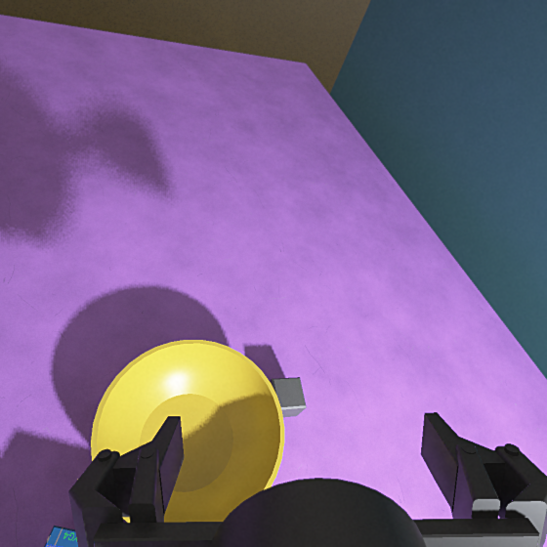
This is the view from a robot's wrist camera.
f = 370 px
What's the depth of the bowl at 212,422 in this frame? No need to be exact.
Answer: The bowl at 212,422 lies at roughly 27 cm from the camera.
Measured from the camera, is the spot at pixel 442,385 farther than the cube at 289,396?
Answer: Yes
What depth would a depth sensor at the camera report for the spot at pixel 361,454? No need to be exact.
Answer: Measured from the camera, the spot at pixel 361,454 is 29 cm away.
